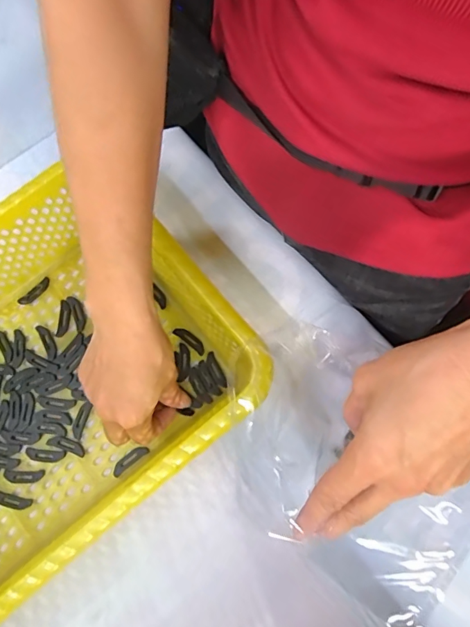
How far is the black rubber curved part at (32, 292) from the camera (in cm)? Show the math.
Edges: (19, 304), (49, 279)
True size ≈ 3.8 cm
Size in pixels = sqrt((49 - 19)^2 + (304 - 279)^2) = 39 px
Focal length ≈ 460 px
Depth = focal length * true size / size in pixels = 460 * 3.8 / 39 = 44.8 cm
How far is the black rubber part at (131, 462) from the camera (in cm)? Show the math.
Edges: (113, 475), (147, 447)
True size ≈ 3.9 cm
Size in pixels = sqrt((147 - 113)^2 + (475 - 447)^2) = 44 px
Depth = focal length * true size / size in pixels = 460 * 3.9 / 44 = 40.8 cm
